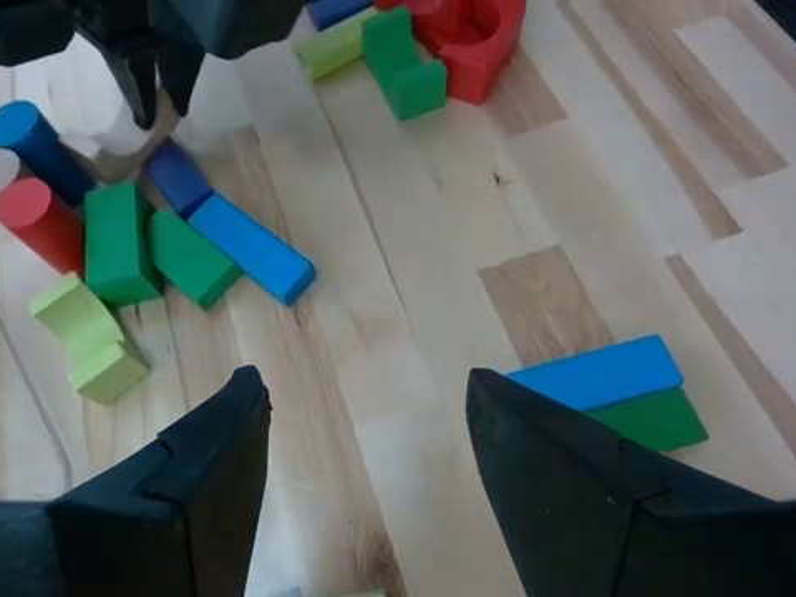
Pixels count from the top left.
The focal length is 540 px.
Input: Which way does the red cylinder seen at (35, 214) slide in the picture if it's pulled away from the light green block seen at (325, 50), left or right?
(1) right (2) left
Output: 2
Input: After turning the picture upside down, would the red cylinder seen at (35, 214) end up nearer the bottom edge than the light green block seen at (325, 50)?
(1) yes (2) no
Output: 2
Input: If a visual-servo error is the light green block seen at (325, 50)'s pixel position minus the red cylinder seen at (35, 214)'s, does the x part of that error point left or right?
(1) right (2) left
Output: 1
